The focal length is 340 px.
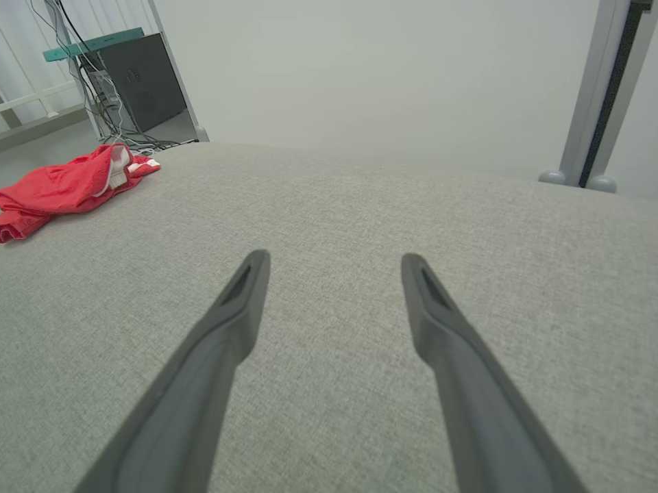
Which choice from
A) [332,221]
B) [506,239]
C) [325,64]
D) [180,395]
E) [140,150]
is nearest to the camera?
[180,395]

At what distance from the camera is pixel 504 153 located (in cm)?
56.6

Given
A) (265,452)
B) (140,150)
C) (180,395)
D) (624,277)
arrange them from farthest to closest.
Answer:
(140,150)
(624,277)
(265,452)
(180,395)

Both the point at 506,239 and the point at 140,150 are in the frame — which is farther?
the point at 140,150

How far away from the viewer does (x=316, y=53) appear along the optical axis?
0.67 metres

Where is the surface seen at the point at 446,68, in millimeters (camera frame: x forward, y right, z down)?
(544, 196, -298)

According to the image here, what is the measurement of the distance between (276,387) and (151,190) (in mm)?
333

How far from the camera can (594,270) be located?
20.2 centimetres

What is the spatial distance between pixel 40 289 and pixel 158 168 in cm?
24.3

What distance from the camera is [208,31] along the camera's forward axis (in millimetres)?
800

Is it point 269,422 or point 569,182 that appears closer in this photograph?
point 269,422

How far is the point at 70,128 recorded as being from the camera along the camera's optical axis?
241.0cm

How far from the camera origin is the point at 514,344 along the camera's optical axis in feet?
0.56

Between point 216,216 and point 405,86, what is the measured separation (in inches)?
17.94

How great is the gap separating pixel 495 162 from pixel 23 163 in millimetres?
2527

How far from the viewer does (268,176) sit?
1.298ft

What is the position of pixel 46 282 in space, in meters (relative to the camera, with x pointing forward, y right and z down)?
(0.291, -0.246, 0.031)

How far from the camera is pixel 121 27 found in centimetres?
250.8

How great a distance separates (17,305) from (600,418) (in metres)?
0.40

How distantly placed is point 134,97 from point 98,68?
205mm

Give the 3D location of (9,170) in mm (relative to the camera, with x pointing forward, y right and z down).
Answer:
(1893, -1842, -436)

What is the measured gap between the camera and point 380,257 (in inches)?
9.40

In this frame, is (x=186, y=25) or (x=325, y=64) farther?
(x=186, y=25)
